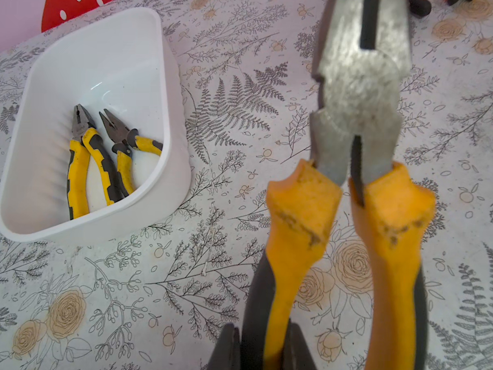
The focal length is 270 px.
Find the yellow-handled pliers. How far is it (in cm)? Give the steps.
Position in the image: (125, 138)
Opposite edges: (114, 153), (156, 140)
Span in the image = √((156 − 114)² + (153 − 140)²) = 44 px
Real span ≈ 4.8 cm
Distance from the camera = focal length × real span / span in the image = 270 × 4.8 / 44 = 29.5 cm
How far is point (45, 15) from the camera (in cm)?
47.7
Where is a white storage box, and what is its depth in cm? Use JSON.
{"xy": [109, 67], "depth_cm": 34.8}
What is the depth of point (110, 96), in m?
0.35
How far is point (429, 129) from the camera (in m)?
0.23
